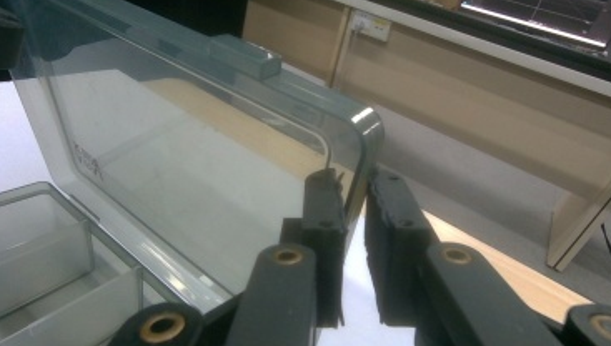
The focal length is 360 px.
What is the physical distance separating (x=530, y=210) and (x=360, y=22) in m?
1.308

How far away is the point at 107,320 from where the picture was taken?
0.190m

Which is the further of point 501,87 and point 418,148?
point 418,148

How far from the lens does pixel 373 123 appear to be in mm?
100

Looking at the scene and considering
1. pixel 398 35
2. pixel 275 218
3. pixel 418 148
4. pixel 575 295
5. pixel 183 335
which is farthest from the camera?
pixel 418 148

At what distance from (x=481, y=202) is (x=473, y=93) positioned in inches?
25.37

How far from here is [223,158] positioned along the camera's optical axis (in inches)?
6.76

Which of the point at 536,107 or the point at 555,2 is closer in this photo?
the point at 536,107

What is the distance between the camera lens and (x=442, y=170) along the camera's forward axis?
2026 millimetres

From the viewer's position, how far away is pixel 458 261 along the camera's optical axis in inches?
2.62

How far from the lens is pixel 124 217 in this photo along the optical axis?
0.793ft

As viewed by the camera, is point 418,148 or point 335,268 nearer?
point 335,268

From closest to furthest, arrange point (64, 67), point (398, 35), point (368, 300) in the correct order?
point (64, 67)
point (368, 300)
point (398, 35)

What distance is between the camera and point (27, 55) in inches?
8.03

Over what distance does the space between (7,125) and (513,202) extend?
2.101 m

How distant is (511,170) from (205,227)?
2450 mm

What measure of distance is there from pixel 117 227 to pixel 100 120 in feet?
0.229

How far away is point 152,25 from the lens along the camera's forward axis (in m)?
0.145

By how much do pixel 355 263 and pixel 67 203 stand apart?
0.655 ft

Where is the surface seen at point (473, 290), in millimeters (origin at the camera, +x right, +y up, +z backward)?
(28, -19, -59)

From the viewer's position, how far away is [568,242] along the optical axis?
140.3cm

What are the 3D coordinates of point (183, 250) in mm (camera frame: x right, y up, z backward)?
(-73, -47, -222)

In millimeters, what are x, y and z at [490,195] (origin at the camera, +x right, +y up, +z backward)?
(992, -121, -1899)
